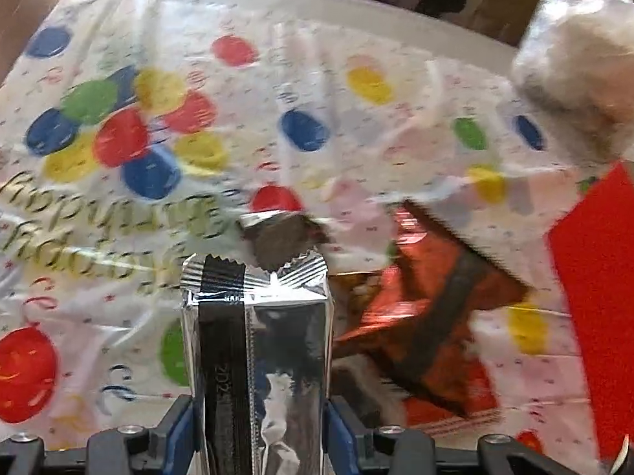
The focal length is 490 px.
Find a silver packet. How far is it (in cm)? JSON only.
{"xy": [257, 331], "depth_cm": 14.1}
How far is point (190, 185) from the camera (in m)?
0.318
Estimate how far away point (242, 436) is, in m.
0.142
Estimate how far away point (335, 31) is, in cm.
45.8
